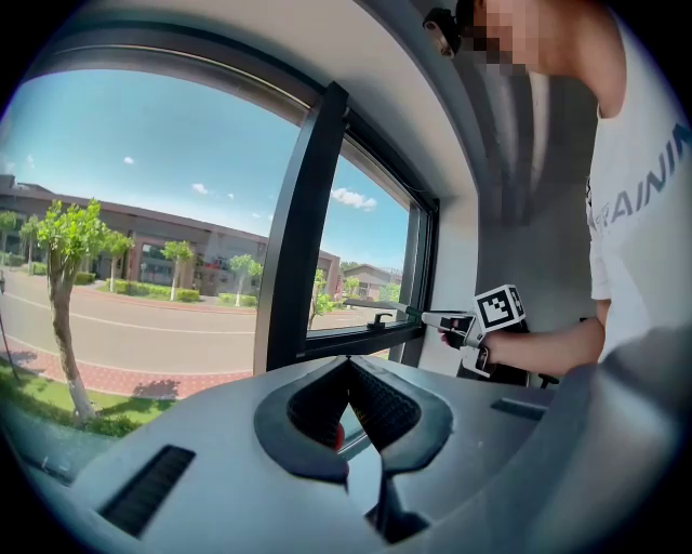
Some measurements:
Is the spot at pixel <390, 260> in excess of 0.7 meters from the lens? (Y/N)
Y

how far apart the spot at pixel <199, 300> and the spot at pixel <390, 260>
0.811 meters

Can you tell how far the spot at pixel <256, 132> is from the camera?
0.356 meters

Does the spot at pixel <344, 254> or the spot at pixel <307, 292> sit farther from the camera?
the spot at pixel <344, 254>

